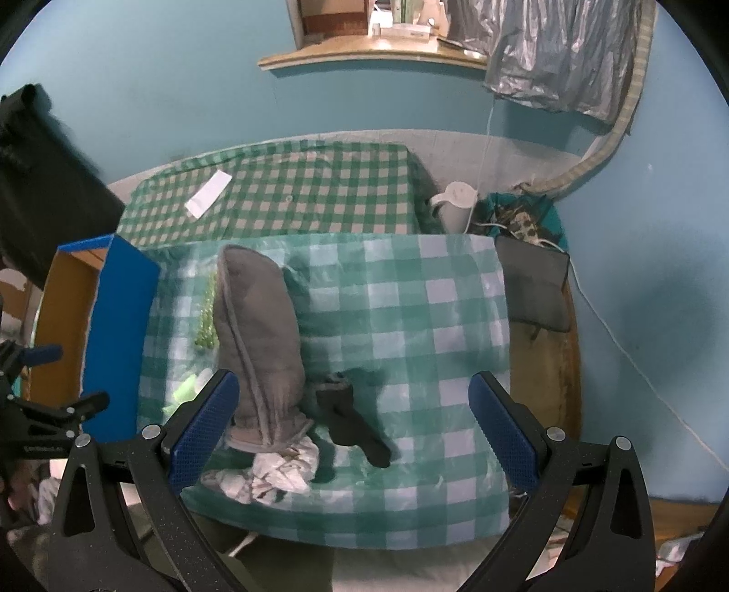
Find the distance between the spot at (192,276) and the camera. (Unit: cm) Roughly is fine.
Close to 36 cm.
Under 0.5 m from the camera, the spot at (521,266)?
no
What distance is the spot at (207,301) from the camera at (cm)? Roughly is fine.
It's about 33 cm away.
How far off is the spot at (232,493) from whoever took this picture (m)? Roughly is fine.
Its depth is about 0.22 m.
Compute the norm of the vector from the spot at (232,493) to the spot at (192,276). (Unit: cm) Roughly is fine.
Straight line: 29 cm.
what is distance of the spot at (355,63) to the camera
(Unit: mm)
The spot at (355,63) sits about 553 mm away.
